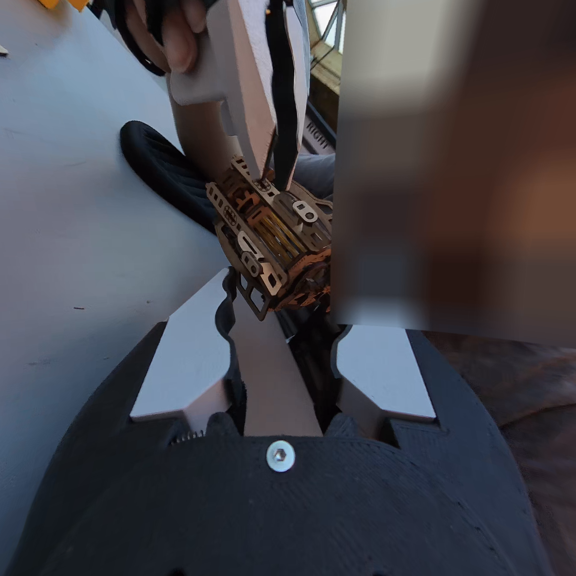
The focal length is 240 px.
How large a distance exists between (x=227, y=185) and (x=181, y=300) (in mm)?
95

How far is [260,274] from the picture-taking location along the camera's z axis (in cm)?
11.7

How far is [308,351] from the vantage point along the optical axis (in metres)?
0.319

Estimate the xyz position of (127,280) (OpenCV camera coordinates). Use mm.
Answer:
(-103, -5, 155)

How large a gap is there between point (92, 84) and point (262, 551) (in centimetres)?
42.1

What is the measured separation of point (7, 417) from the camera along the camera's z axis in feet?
0.264

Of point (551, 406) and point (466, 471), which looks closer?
point (466, 471)

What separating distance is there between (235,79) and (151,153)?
195 millimetres

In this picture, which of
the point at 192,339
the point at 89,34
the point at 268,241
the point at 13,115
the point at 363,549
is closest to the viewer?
the point at 363,549

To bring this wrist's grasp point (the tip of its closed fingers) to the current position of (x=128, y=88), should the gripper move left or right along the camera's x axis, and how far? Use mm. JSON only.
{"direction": "left", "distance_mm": 238}

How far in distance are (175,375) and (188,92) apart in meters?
0.137

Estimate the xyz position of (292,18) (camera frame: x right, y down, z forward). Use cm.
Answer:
(0.3, -15.0, 13.5)

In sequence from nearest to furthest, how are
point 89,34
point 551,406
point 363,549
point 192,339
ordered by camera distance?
point 363,549 → point 192,339 → point 551,406 → point 89,34

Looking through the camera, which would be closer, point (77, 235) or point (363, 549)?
point (363, 549)

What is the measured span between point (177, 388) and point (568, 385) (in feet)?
1.056

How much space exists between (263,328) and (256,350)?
44 mm

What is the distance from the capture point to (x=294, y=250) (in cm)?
12.0

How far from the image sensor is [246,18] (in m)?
0.096

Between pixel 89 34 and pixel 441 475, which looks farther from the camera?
pixel 89 34

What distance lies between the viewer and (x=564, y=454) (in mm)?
204

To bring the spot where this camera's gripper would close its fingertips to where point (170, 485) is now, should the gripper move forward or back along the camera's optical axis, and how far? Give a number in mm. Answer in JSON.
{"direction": "back", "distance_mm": 106}

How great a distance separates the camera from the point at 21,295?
10.3 cm

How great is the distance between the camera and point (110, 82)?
31.8cm

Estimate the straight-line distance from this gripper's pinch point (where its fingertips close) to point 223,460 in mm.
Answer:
115

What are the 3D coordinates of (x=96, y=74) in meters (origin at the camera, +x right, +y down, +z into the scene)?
(-0.234, -0.260, 0.295)

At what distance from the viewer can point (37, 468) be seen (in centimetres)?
7.9

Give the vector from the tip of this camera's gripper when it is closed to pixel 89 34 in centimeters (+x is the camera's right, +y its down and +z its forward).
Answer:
(-29.1, -35.7, 20.2)
